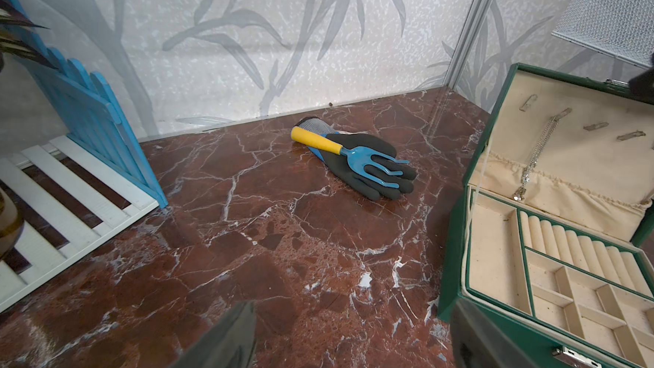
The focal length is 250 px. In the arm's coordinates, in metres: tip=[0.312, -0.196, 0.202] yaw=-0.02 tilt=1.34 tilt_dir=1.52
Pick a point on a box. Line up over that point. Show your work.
Box: pixel (527, 339)
Where the gripper would land: below the image
Gap right in the image ≈ 0.195 m
Gap up in the image ≈ 0.047 m
Image right, in the arm's axes = (cos(yaw), sin(yaw)) = (cos(-0.02), sin(-0.02)) = (1.000, -0.020)
Image up, in the arm's axes = (-sin(yaw), cos(yaw)) = (0.020, 1.000)
Move = gap right × image right + gap up × image up = 0.195 × (1.000, -0.020) + 0.047 × (0.020, 1.000) = (0.196, 0.043) m
New position = tip + move = (0.312, -0.196) + (0.196, 0.043) = (0.508, -0.153) m
Length of the move = √(0.196² + 0.043²) = 0.201 m
Lined up before the move (within 0.02 m)? 0.201 ≥ 0.02, so no
